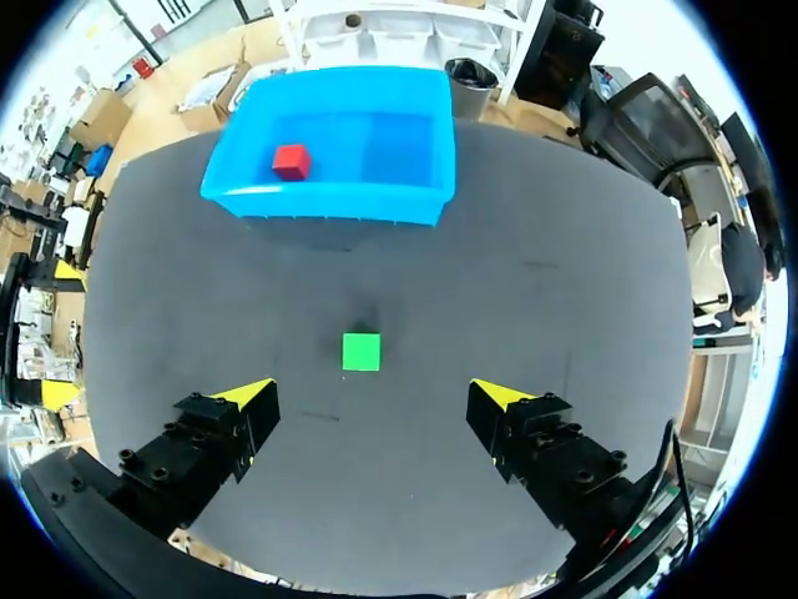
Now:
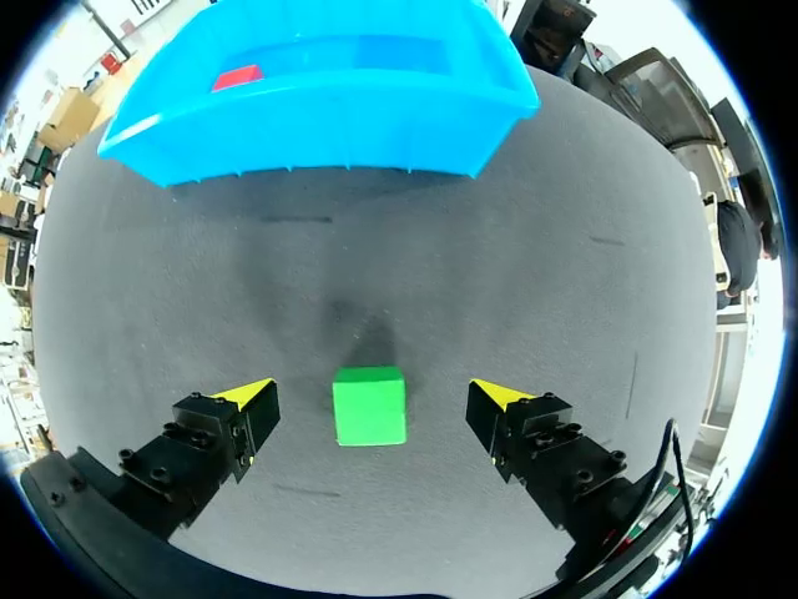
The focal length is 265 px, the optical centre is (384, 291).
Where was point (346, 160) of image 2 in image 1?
[358, 216]
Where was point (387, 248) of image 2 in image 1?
[378, 268]
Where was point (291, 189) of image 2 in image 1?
[326, 230]
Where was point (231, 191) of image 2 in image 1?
[288, 227]
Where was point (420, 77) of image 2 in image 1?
[390, 187]
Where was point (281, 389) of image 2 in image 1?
[313, 344]
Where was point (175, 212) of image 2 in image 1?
[248, 235]
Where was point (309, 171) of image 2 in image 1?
[337, 220]
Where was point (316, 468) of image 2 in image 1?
[327, 396]
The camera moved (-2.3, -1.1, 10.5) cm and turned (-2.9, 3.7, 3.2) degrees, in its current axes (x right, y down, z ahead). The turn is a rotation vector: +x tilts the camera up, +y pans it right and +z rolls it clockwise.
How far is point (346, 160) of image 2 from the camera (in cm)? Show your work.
In image 1: (358, 216)
Lens distortion: too large to triangulate
Estimated depth ≈ 12.7 cm
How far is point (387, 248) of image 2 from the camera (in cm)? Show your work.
In image 1: (378, 268)
Lens distortion: small
Without the rotation = (378, 268) rotated by (2.9, -3.7, -3.2) degrees = (359, 255)
Parallax in x = 359 − 387 = -28 px
Pixels from centre = 359 − 384 = -25 px
Depth = (focal length × move right − pixels from centre × move ahead) ÷ parallax = (265 × (-2.3) − (-25) × 10.5) ÷ (-28) = (-609.5 − (-262.5)) ÷ (-28) = -347 ÷ (-28) = 12.4 cm
